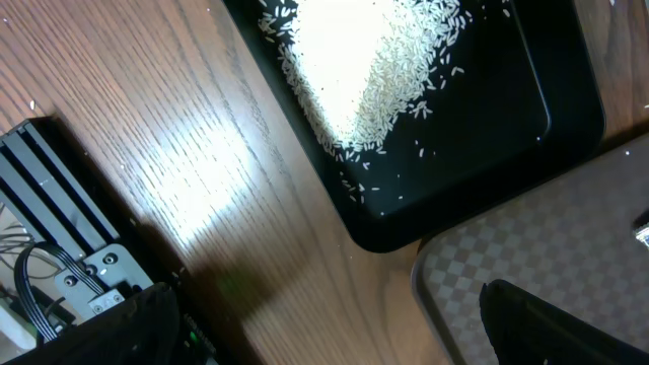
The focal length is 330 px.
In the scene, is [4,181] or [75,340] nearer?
[75,340]

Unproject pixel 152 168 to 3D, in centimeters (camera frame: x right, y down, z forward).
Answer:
(-13.8, -1.1, 25.9)

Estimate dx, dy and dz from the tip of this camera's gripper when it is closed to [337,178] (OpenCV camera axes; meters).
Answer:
(0.009, -0.037, 0.164)

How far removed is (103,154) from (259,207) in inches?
4.99

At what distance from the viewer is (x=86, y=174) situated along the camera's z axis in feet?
0.828

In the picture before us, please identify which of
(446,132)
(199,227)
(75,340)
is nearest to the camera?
(75,340)

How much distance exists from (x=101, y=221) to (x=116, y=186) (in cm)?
3.0

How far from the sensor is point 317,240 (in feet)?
0.911

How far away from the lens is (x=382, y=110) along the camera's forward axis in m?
0.246

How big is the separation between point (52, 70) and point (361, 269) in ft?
0.929

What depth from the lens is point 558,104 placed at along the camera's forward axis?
9.42 inches

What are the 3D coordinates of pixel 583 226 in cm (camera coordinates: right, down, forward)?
(21.8, 3.7, 27.7)

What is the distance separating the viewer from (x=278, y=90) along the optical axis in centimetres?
23.8

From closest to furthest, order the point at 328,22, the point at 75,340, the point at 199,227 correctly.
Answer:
the point at 75,340 → the point at 328,22 → the point at 199,227

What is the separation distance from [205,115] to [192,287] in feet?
0.494

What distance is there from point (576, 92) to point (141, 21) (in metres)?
0.305

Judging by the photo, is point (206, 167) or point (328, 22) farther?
point (206, 167)

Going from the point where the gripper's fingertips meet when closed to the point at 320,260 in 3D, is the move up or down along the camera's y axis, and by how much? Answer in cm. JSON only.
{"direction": "down", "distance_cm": 3.2}

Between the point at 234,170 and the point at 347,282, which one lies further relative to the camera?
the point at 347,282

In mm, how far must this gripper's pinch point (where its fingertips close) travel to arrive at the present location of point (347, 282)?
202

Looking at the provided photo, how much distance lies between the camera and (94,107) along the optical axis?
9.67 inches

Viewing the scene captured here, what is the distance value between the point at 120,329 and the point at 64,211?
23.1cm

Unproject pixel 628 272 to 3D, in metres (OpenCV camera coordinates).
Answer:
(0.267, 0.079, 0.289)

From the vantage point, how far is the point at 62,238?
24.6 centimetres

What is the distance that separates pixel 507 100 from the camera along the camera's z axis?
0.247 meters

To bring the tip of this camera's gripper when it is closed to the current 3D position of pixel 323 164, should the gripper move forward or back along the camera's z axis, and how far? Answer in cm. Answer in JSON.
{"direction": "forward", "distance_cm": 16.0}

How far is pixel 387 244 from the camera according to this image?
0.786 feet
